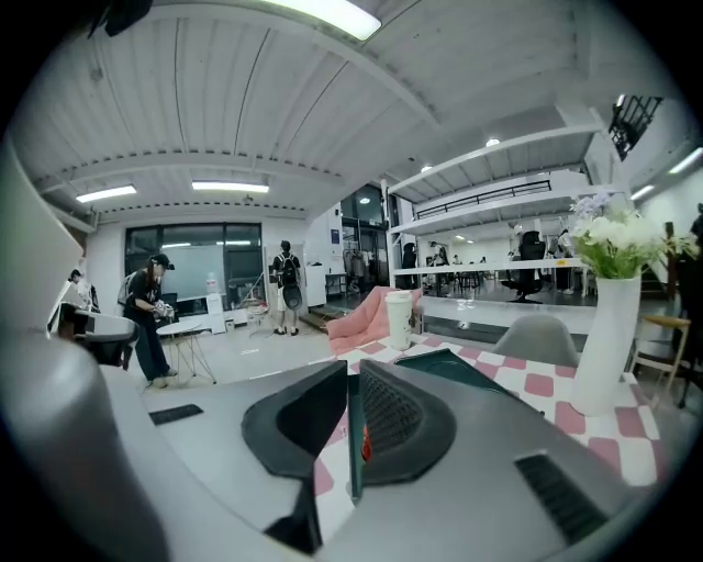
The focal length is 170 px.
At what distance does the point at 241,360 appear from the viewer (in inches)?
77.44

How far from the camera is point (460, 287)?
12.966ft

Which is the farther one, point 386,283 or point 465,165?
point 386,283

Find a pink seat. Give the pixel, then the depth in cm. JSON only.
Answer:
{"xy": [367, 313], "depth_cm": 166.9}

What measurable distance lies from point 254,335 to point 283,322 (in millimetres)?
674

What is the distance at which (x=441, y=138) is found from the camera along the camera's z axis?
1600 mm

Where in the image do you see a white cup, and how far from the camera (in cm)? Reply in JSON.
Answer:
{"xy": [398, 318], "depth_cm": 51.1}

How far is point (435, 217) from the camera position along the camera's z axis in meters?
1.277

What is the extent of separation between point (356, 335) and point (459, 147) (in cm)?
577.0

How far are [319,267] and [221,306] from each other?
253.5cm

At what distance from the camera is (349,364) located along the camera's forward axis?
0.466 meters

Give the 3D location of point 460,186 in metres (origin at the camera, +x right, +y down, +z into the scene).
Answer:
(1.150, -0.994, 1.435)

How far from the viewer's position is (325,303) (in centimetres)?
457.1

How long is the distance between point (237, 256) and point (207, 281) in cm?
106.8

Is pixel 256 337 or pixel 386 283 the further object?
pixel 386 283

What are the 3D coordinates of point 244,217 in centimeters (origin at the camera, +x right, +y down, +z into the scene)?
(-276.5, -158.6, 366.8)

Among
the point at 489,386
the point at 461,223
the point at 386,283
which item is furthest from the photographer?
the point at 386,283

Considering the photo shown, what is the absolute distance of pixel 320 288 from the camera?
4315mm

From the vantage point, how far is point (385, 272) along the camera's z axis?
6551mm
